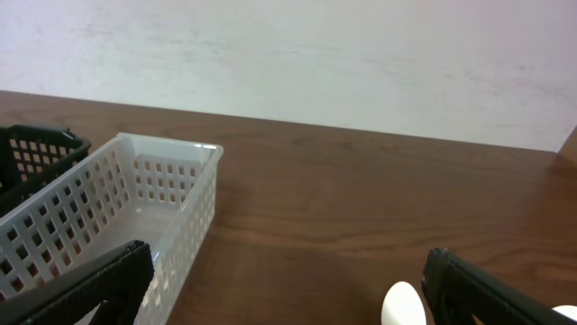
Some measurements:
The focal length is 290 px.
The forward offset of the black container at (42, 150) from the gripper's fingertips along the gripper's pointing direction is 227 millimeters.
In the left-right direction, the black container is displaced from the claw by 274 millimeters to the left.
